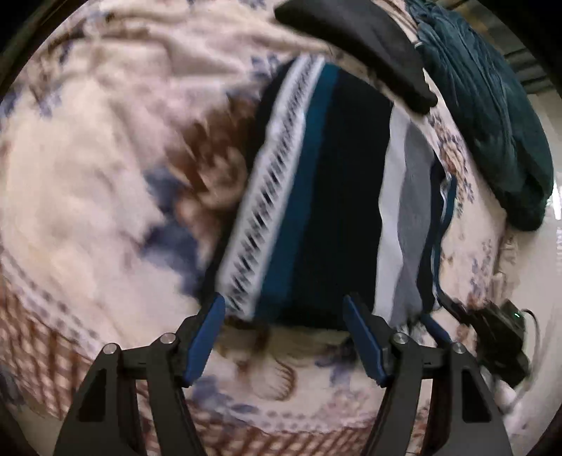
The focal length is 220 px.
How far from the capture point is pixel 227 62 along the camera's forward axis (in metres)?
0.152

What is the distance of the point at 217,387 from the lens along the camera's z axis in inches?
5.81

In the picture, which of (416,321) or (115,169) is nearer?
(115,169)

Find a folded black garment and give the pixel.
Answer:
[358, 39]

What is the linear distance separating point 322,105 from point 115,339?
0.810 feet

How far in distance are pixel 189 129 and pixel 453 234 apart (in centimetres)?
40.6

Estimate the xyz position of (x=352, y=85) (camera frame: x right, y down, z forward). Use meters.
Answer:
(0.064, -0.137, 0.150)

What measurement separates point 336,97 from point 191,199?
0.141m

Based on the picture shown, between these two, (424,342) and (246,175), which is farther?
(424,342)

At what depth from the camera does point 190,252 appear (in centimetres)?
14.3

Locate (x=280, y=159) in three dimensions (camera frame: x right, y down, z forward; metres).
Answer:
(-0.001, -0.052, 0.135)

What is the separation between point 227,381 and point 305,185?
17.0 centimetres

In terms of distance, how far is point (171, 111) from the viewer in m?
0.135

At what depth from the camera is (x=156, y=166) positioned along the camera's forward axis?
0.132 metres

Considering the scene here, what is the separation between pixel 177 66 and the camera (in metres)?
0.135

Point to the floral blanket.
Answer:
(88,196)

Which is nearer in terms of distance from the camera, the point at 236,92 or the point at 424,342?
the point at 236,92

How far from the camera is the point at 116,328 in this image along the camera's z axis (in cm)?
11.9

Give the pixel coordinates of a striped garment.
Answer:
(327, 196)

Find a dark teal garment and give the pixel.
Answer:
(492, 116)

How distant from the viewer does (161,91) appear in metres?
0.131
